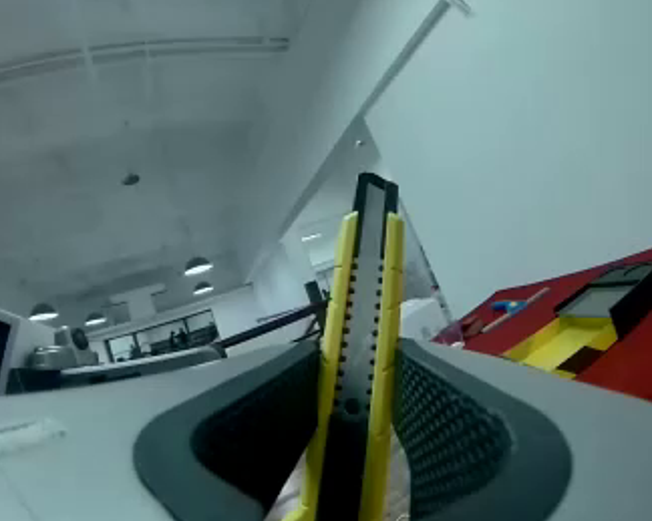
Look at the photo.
How far off is the spot at pixel (357, 377) from whoever took this picture? Use meters. Roughly is fine. -> 0.1
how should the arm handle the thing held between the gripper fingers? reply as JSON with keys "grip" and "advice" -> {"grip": "firm but not crushing", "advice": "keep it steady and move slowly so the long piece doesn't twist or slip out of the fingers"}
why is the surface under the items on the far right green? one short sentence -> It isn't green, it's red.
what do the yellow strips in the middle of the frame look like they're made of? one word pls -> Plastic
